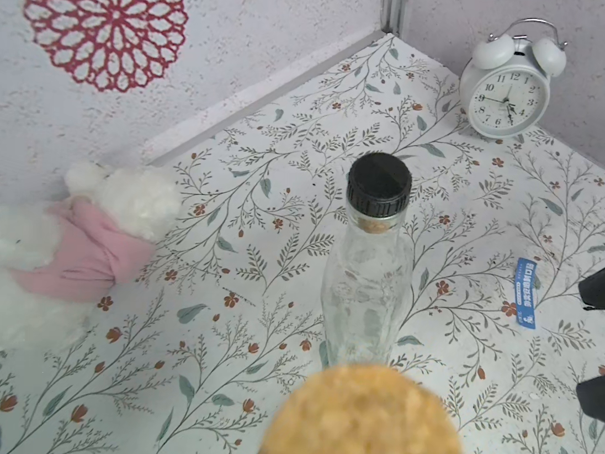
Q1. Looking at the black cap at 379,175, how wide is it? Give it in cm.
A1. I'd say 2.7 centimetres.

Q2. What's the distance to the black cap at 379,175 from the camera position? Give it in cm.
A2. Somewhere near 16.1 centimetres.

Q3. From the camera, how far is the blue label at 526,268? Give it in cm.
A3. Roughly 42.7 centimetres from the viewpoint.

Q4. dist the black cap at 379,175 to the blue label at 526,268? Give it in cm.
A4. approx 33.2 centimetres

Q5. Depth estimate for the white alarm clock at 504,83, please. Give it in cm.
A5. I'd estimate 47.5 centimetres.

